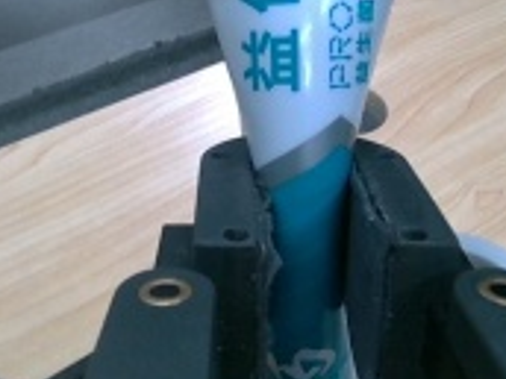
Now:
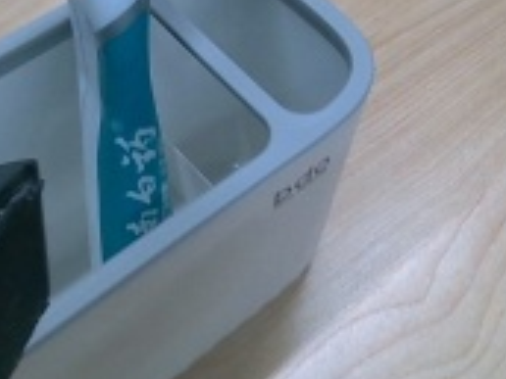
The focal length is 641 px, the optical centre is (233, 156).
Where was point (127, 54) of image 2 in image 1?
moved
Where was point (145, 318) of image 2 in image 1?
out of view
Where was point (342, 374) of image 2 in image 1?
out of view
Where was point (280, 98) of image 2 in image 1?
out of view
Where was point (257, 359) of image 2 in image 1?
out of view
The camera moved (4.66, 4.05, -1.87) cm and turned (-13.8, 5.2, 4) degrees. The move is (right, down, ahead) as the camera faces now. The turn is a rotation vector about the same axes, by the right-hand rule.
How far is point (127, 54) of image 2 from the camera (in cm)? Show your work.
Match in image 1: it moved, so can't triangulate
Depth ≈ 15.4 cm
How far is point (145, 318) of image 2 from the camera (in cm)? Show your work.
Match in image 1: out of view, so can't triangulate
Depth ≈ 16.8 cm
